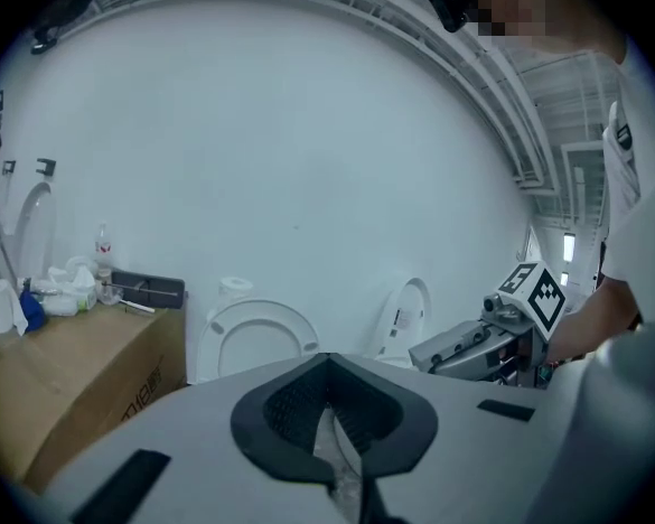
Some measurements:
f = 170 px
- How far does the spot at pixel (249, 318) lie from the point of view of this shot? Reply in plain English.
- Looking through the camera, the spot at pixel (249, 318) is about 41.6 cm away.
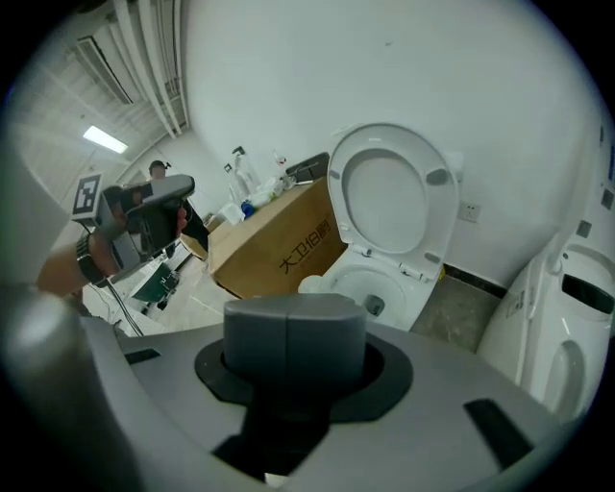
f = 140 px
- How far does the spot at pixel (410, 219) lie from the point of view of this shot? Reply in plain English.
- Looking through the camera, the spot at pixel (410, 219) is about 30.5 cm away.
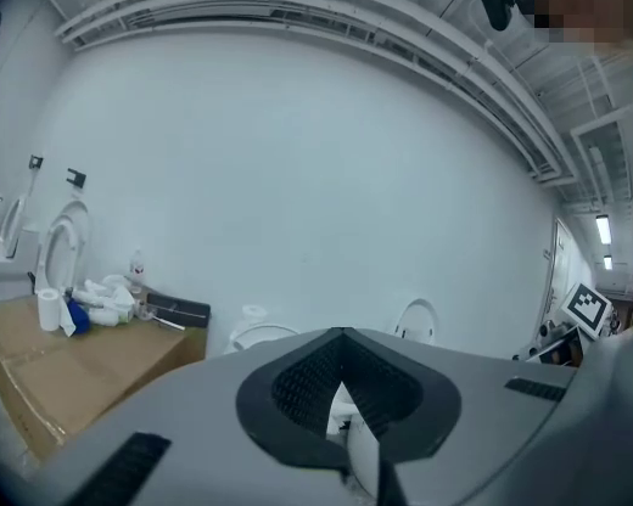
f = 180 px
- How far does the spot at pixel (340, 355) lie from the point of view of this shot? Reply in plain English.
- Looking through the camera, the spot at pixel (340, 355) is about 10.2 cm away.
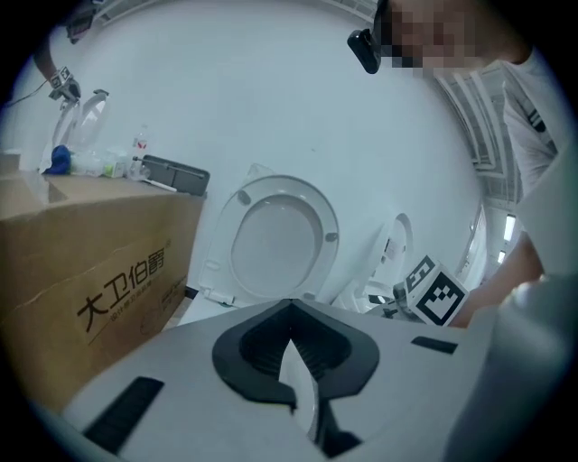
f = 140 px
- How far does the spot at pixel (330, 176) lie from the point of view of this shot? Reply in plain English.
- Looking through the camera, the spot at pixel (330, 176) is about 65.7 cm away.
